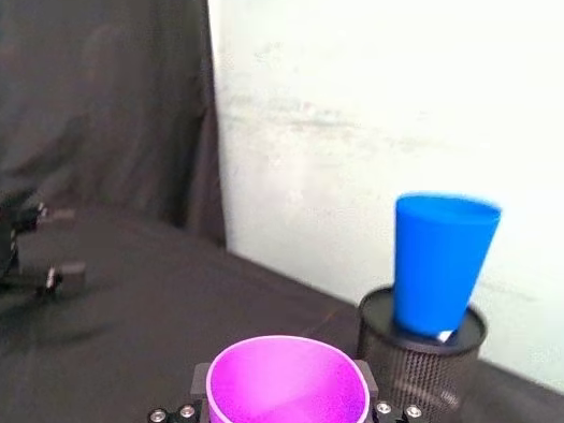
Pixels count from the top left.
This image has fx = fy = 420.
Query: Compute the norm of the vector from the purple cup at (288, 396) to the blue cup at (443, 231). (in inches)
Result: 5.6 inches.
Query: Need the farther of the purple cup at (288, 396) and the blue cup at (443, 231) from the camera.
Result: The blue cup.
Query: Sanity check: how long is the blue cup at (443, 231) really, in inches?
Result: 3.9 inches.
